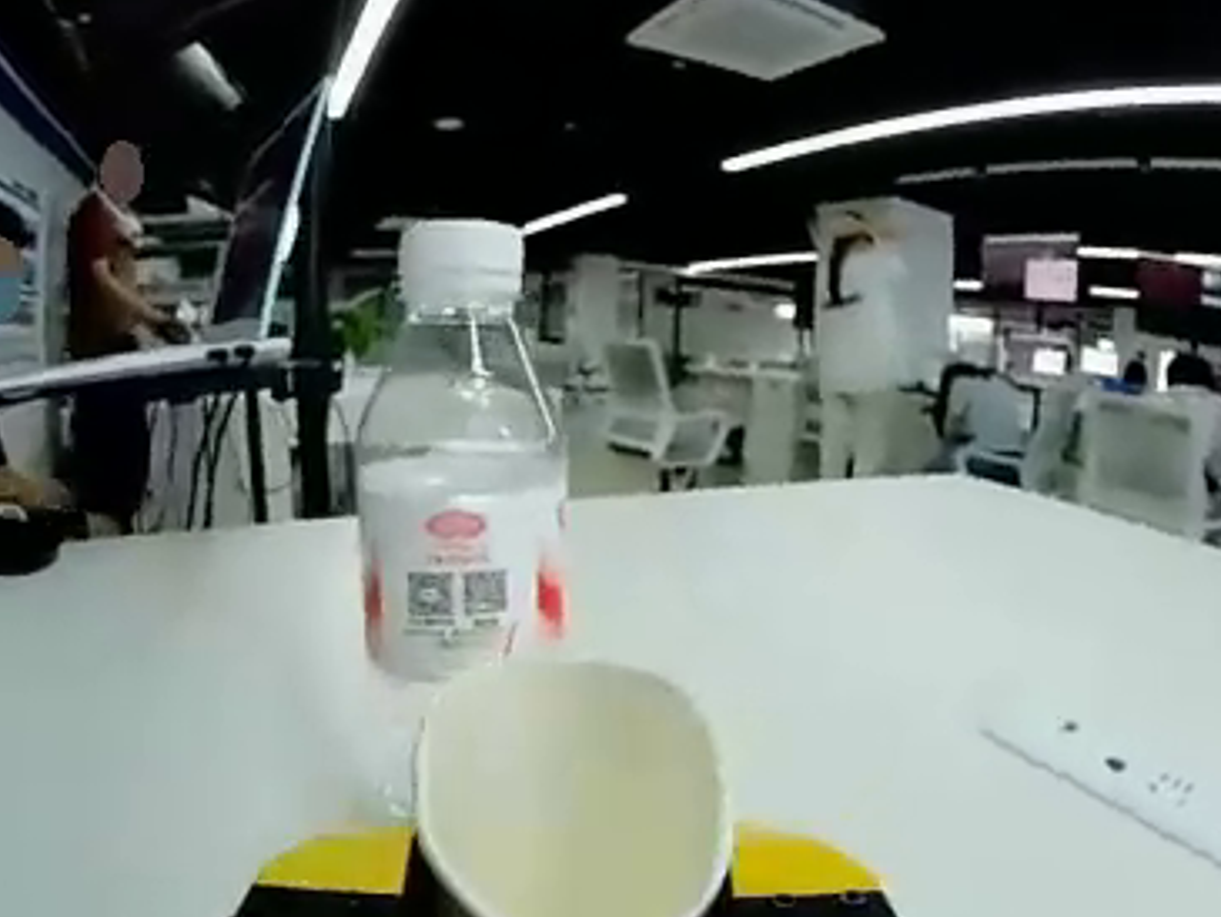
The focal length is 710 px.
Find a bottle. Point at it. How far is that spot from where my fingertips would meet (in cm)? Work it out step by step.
Where the fingertips would meet: pixel (617, 808), depth ≈ 12.8 cm
Bottle: pixel (463, 470), depth ≈ 16.5 cm
Forward = object depth - fingertip depth = 16.5 - 12.8 = 3.7 cm
Right of the fingertips ≈ -3.4 cm
Down from the fingertips ≈ -6.7 cm
Distance = √(forward² + right² + down²) = √(3.7² + (-3.4)² + (-6.7)²) = 8.4 cm
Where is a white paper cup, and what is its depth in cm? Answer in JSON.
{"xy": [573, 814], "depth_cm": 9.4}
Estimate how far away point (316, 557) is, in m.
0.474
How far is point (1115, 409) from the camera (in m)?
1.836
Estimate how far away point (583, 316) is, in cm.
541.5
